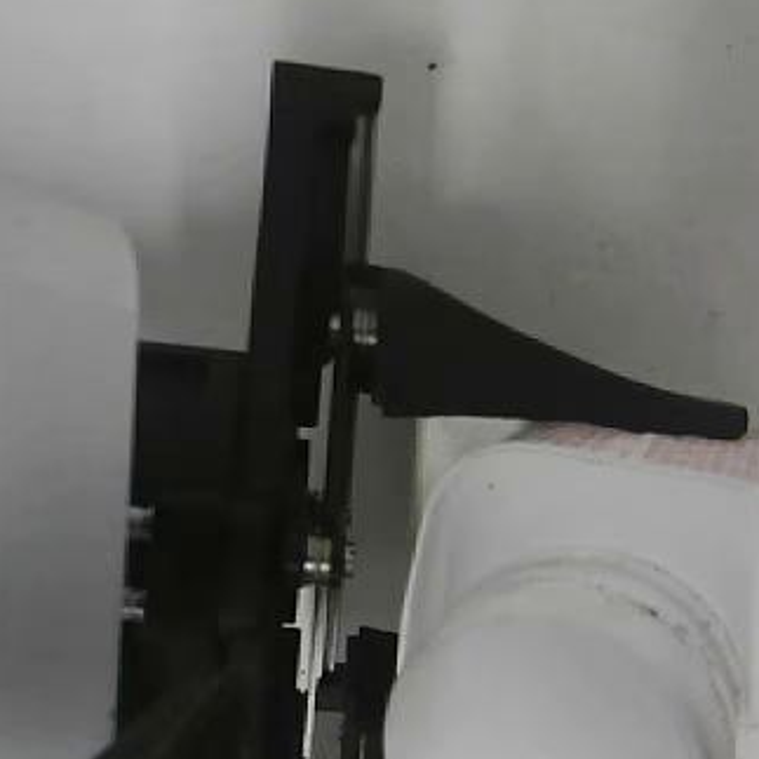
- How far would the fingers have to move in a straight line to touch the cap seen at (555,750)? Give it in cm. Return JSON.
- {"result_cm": 0.4}
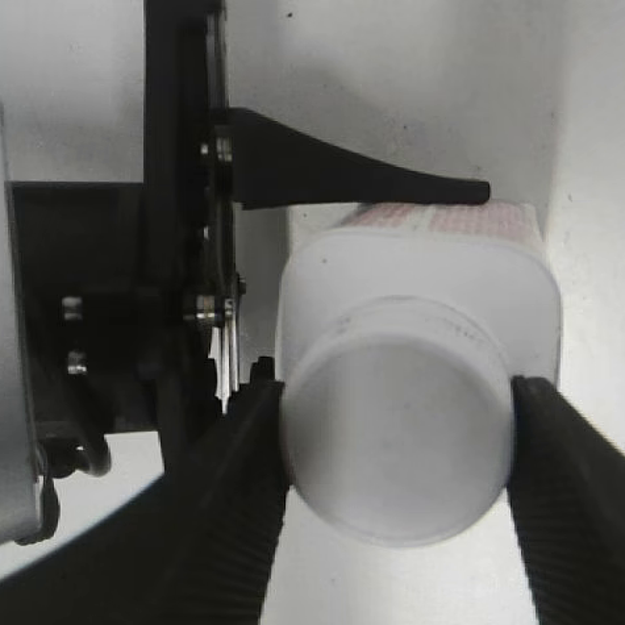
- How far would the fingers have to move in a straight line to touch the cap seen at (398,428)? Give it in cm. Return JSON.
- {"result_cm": 2.4}
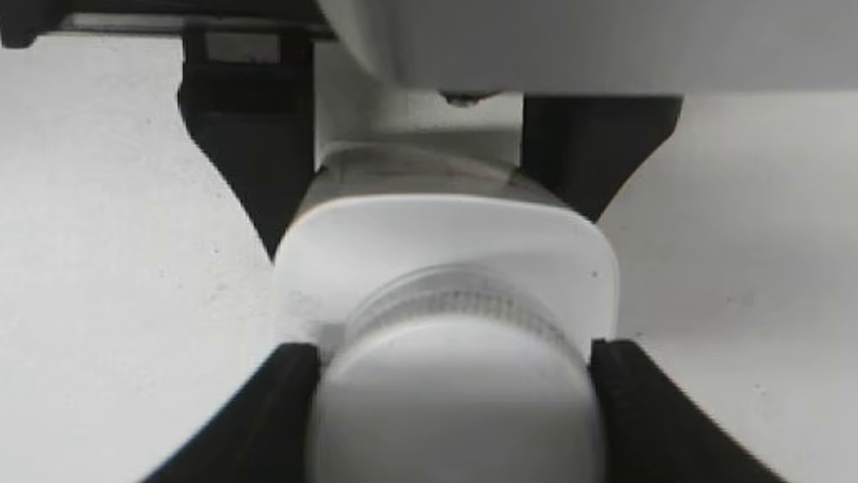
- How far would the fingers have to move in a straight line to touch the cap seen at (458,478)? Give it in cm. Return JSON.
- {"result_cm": 2.4}
